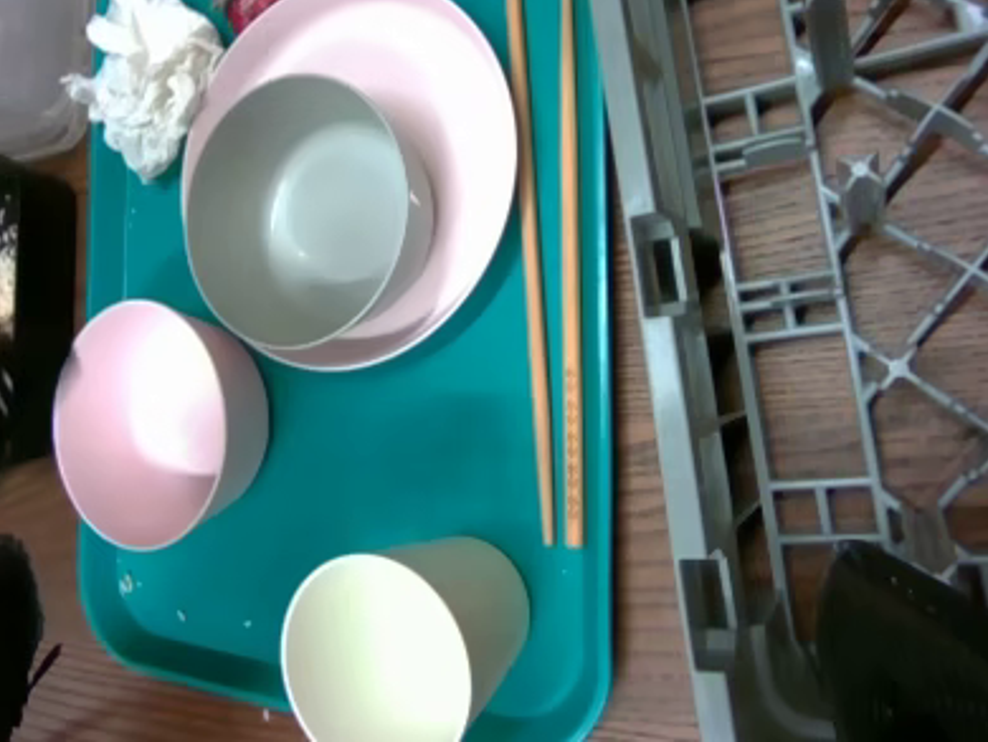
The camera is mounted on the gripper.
Is the breadth of the deeper bowl located at (x=310, y=211) smaller than 6.8 centimeters? Write 1 for yes and 0 for no.
Answer: 0
